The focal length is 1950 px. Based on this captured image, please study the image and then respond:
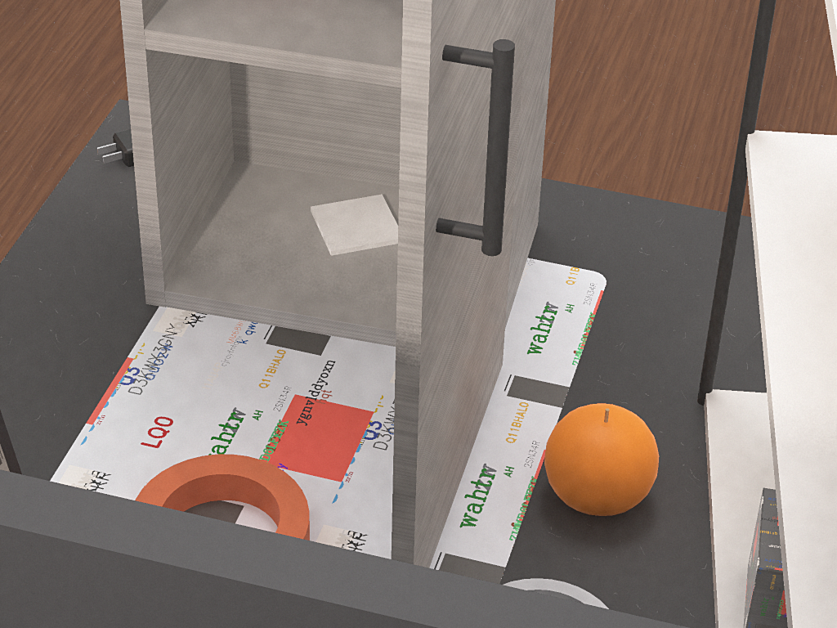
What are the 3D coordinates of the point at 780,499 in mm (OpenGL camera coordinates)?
(180, -92, -972)

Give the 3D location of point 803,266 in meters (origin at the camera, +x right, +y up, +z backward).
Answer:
(0.219, 0.027, -1.111)

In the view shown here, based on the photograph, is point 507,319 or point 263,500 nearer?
point 263,500

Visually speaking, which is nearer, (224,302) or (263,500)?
(263,500)

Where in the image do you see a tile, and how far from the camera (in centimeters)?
(355, 224), 147.3 centimeters

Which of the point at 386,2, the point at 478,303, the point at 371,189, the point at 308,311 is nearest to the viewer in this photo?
the point at 478,303

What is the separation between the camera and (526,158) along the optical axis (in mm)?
1370

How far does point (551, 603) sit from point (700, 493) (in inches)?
30.59

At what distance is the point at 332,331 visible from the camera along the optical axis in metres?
1.402

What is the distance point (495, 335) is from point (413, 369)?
0.257 m

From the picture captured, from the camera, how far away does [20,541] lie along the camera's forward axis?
0.551 m

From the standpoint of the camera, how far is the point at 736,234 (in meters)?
1.263

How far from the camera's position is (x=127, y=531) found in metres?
0.548

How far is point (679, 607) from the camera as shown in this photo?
1216mm

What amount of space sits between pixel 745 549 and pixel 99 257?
0.537 m

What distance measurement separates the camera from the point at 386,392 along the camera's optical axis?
1.360 meters

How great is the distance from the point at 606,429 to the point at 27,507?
2.371 feet

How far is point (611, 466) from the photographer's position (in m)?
1.230
